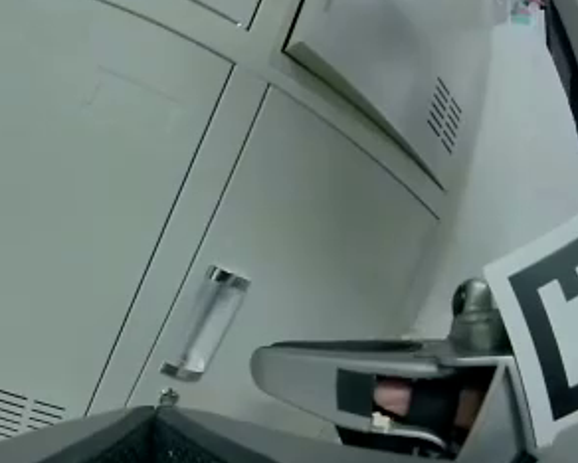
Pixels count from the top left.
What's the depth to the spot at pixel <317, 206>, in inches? 10.7
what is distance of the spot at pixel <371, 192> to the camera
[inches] 11.9
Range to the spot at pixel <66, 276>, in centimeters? 16.6
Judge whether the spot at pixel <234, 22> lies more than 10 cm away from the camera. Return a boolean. true
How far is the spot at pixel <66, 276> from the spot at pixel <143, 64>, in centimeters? 16.1
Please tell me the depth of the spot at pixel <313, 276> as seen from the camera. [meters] 0.283
